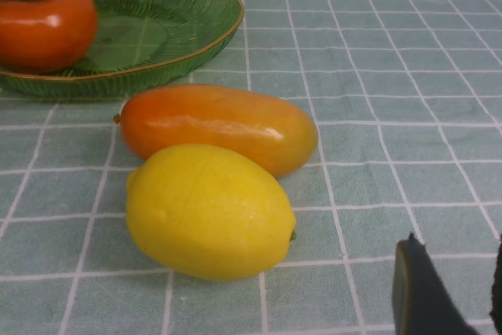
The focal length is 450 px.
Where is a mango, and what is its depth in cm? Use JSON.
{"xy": [217, 127], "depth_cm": 25.0}
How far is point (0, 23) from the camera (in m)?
0.308
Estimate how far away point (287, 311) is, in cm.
23.0
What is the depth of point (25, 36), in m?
0.309
